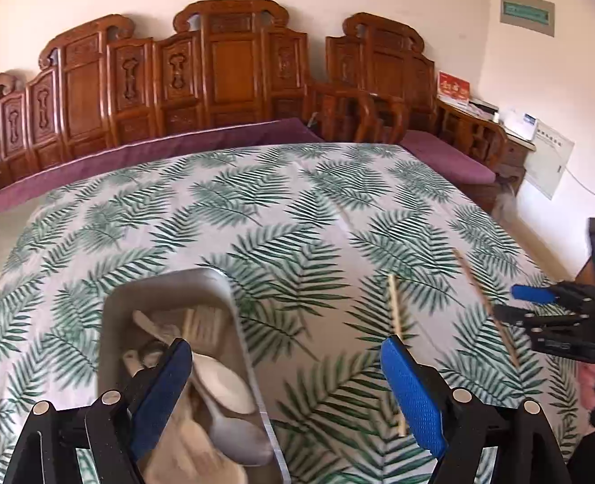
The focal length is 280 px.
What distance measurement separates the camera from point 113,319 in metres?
0.20

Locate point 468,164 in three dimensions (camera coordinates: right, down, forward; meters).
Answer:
(0.764, -0.361, 1.027)

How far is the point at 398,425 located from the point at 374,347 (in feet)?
0.27

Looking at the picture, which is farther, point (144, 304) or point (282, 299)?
point (282, 299)

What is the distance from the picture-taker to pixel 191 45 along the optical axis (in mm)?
915

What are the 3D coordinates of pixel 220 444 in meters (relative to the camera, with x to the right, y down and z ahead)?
(-0.055, 0.147, 0.155)

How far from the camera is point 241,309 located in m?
0.27

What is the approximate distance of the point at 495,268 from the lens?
0.36 m

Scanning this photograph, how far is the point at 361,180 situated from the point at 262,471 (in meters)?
0.49

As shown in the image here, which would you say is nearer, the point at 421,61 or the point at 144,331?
the point at 144,331

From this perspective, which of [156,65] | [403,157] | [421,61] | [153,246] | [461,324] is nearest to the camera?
[461,324]

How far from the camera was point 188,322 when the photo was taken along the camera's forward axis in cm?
24.8

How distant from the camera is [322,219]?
0.41 m

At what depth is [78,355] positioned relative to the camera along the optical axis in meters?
0.20

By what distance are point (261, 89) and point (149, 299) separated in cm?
114.4

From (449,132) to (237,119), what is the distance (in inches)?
44.83

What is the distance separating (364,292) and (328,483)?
206 millimetres

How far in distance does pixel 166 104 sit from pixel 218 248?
101.4 cm

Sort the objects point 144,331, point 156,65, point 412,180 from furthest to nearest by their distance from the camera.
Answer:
point 156,65 → point 412,180 → point 144,331

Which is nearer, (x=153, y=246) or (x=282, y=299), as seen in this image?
(x=282, y=299)

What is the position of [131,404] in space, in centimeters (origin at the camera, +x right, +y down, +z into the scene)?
(-5.0, 4.7, 6.0)

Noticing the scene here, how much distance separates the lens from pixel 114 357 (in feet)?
0.59

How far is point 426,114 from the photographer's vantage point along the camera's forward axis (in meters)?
1.38
